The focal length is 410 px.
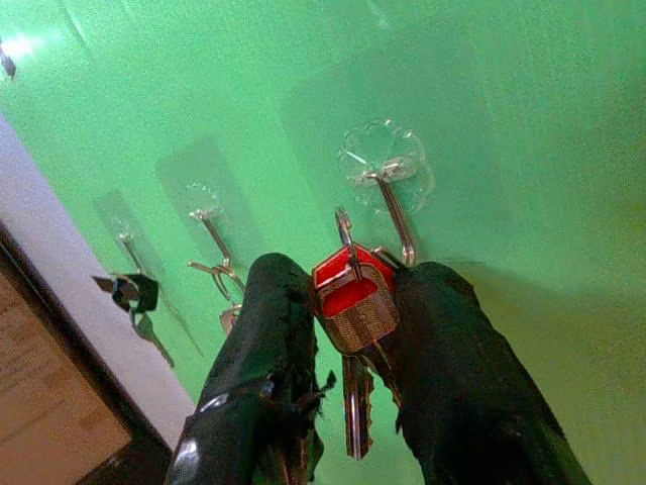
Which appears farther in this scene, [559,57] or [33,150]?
[33,150]

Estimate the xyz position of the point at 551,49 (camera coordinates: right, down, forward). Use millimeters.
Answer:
(45, -37, 81)

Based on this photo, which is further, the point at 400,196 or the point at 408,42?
the point at 400,196

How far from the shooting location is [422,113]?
4.06 inches

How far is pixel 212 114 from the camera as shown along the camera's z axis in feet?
0.507

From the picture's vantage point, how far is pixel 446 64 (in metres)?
0.094

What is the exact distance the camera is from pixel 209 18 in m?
0.133

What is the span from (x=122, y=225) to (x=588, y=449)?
265 millimetres

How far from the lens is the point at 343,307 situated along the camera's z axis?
10.2cm

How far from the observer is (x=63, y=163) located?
0.279m

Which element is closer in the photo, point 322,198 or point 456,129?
point 456,129

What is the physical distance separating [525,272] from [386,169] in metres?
0.046

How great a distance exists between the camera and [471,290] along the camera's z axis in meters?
0.095

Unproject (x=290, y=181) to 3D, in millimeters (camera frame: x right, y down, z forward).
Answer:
(-12, -20, 146)

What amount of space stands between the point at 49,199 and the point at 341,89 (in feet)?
1.064

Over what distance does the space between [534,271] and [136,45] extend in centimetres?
16.6

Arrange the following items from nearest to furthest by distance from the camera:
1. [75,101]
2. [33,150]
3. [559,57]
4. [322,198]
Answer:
[559,57], [322,198], [75,101], [33,150]

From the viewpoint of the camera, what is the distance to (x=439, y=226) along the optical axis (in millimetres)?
115

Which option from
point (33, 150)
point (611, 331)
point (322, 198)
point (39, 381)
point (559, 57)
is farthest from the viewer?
point (39, 381)

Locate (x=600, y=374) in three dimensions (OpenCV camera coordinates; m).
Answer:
(0.073, 0.037, 0.108)

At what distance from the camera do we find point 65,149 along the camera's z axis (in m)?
0.264

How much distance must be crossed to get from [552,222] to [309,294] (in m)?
0.060
